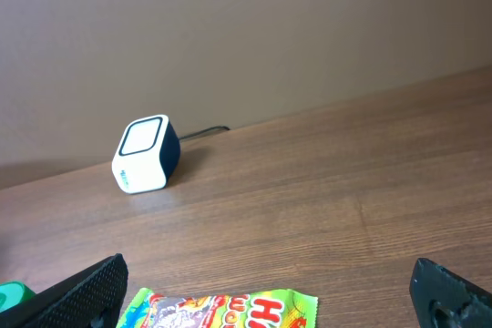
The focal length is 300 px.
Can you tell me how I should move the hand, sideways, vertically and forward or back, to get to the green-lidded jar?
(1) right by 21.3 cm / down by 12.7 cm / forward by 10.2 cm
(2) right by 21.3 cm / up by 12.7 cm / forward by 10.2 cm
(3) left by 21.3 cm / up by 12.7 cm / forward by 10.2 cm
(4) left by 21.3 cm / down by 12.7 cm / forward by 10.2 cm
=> (4)
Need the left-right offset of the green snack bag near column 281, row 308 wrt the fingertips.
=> Right by 0.9 cm
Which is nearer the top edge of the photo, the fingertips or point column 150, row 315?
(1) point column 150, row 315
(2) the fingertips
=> (2)
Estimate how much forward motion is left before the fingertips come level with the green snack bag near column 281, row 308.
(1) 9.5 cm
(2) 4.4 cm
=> (1)
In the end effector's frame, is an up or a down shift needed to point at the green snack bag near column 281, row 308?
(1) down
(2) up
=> (1)
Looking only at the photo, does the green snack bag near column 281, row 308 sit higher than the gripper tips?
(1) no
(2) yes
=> (1)
